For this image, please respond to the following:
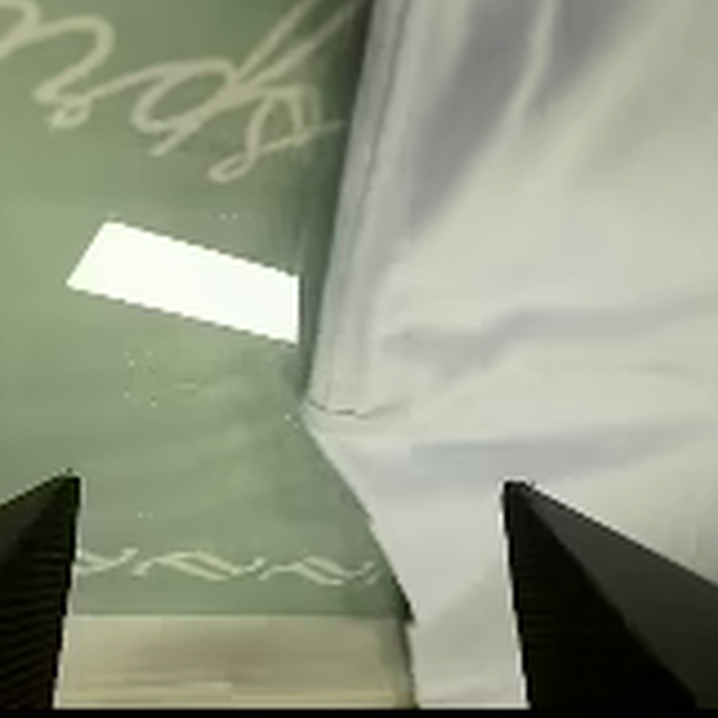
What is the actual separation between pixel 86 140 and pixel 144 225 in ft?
0.070

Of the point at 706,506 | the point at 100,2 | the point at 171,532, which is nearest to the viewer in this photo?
the point at 100,2

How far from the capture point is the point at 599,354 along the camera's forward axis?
0.873ft

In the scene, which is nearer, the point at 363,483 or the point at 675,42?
the point at 675,42

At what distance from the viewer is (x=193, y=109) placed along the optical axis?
17.9cm

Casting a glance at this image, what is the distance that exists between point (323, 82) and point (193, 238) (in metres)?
0.038

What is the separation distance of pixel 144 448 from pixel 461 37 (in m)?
0.110

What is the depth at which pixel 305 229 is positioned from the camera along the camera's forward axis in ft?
0.677

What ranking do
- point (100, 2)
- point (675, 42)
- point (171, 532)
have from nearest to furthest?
point (100, 2), point (675, 42), point (171, 532)

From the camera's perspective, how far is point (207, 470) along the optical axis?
0.807 ft

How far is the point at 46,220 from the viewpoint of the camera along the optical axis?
0.183m

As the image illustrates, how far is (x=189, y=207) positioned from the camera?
0.632ft

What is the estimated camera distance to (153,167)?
0.184 meters

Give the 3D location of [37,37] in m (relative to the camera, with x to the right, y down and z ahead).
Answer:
(-0.049, -0.049, 0.160)

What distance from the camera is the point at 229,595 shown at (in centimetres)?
28.7

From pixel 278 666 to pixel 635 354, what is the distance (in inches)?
5.64

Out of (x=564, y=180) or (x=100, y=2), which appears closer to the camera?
(x=100, y=2)

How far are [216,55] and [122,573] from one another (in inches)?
5.52

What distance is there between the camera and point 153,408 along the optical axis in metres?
0.225

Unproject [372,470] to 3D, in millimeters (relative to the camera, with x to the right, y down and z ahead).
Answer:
(3, 28, 266)

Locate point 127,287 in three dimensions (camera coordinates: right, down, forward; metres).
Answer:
(-0.044, -0.013, 0.200)

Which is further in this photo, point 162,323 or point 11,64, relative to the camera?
point 162,323

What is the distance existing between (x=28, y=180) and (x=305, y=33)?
0.171 ft
